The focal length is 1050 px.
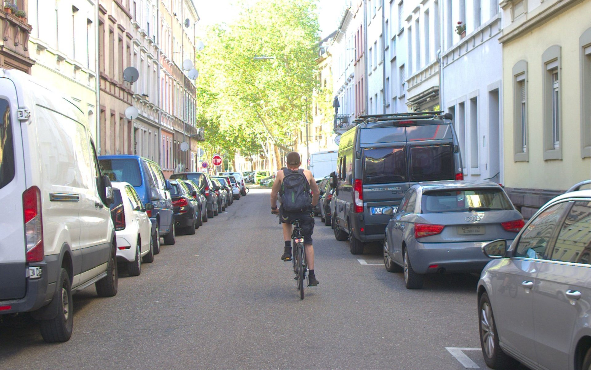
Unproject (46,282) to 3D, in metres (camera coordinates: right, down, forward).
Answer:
(-2.08, 0.85, 8.89)

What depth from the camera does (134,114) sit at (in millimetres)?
45978

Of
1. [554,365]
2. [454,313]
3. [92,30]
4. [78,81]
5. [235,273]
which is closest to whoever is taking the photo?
[554,365]

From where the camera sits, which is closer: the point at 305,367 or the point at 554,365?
the point at 554,365

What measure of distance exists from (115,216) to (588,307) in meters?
8.36

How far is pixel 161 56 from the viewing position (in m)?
55.8

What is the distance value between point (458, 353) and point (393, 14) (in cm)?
4227

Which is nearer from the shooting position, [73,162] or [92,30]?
[73,162]

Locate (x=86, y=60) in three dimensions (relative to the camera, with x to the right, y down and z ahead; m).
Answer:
(-6.72, -3.86, 34.17)

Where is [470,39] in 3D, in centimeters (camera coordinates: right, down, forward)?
(513, -407, 3062)

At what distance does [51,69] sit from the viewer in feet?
97.2

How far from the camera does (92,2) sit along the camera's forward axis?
3602cm

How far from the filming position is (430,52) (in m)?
38.3

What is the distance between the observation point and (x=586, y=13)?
62.1ft

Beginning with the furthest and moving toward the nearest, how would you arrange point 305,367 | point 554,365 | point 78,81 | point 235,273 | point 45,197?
point 78,81 → point 235,273 → point 45,197 → point 305,367 → point 554,365

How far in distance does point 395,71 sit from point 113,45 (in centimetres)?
1518

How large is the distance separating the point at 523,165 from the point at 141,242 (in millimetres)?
11063

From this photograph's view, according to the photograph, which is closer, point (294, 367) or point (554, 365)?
point (554, 365)

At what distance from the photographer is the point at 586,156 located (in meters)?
19.0

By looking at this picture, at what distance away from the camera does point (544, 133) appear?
22.0 meters

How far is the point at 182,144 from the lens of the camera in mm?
68382

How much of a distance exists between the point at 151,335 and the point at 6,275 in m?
1.93

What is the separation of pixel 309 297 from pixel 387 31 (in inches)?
1667
